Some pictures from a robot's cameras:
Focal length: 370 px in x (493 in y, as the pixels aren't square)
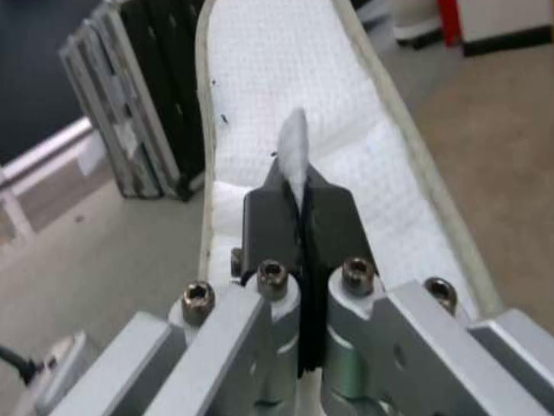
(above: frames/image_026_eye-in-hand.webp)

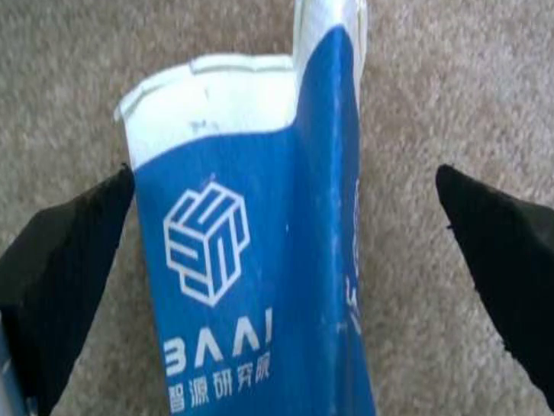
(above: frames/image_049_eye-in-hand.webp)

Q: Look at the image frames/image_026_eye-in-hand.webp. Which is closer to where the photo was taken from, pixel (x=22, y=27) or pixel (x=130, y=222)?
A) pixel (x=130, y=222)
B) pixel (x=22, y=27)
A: A
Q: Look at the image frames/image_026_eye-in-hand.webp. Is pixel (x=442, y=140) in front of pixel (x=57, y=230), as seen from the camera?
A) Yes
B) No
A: A
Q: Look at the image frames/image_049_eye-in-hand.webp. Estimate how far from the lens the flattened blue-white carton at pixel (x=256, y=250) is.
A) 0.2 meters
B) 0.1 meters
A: B
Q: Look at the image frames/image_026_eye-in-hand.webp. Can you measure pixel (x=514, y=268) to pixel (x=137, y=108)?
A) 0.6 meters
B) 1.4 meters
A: B
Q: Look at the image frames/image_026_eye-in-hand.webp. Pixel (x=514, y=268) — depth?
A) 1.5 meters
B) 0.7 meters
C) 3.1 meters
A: B
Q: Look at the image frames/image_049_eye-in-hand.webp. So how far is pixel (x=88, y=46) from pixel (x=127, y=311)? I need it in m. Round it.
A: 0.1 meters
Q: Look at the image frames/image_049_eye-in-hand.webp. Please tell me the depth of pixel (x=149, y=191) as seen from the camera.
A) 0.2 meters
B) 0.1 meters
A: B
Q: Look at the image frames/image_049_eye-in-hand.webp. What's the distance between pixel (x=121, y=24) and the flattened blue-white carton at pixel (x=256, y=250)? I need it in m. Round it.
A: 0.1 meters
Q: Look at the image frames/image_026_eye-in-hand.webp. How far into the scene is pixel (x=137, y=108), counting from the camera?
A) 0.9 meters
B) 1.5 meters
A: B
